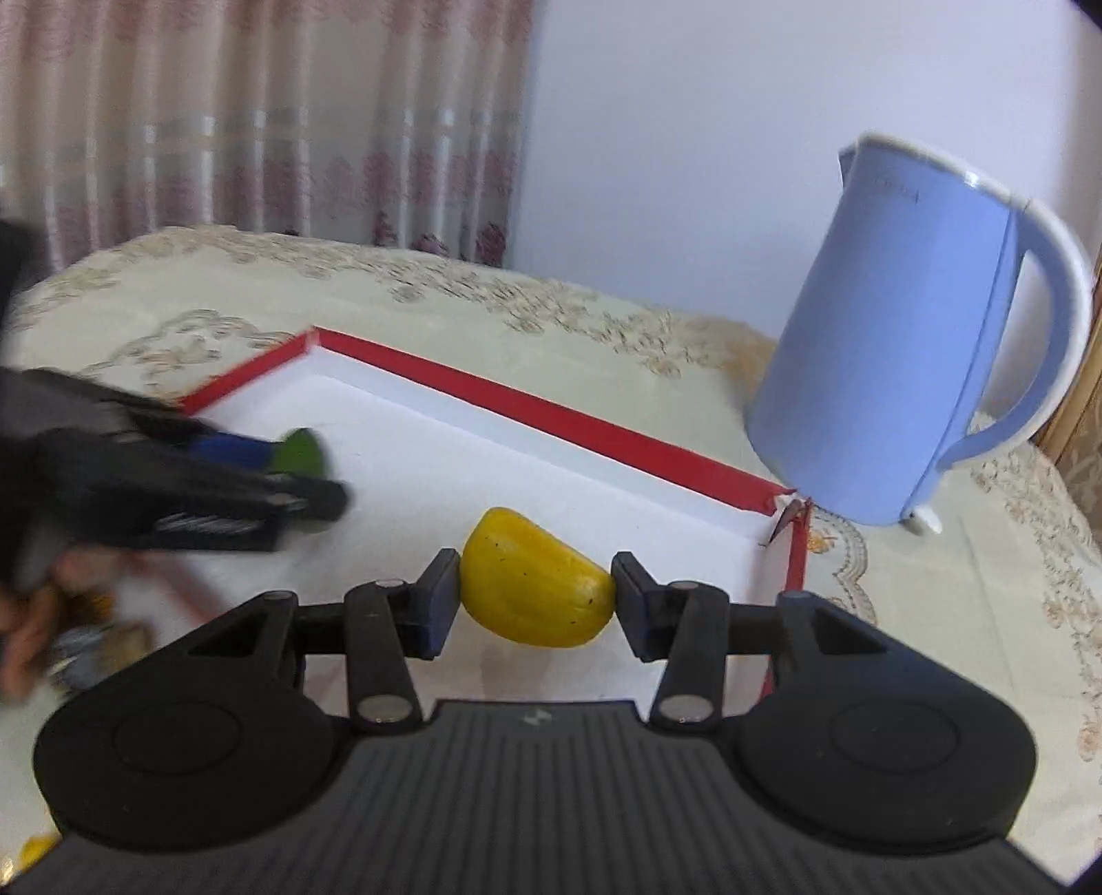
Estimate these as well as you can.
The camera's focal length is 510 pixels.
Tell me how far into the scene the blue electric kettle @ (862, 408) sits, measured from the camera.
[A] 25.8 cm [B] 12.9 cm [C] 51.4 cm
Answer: A
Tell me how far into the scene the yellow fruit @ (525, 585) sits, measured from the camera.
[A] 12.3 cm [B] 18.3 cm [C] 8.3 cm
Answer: A
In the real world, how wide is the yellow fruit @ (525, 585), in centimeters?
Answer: 2.9 cm
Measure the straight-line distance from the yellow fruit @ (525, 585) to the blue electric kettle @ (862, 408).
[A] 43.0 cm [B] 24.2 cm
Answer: B
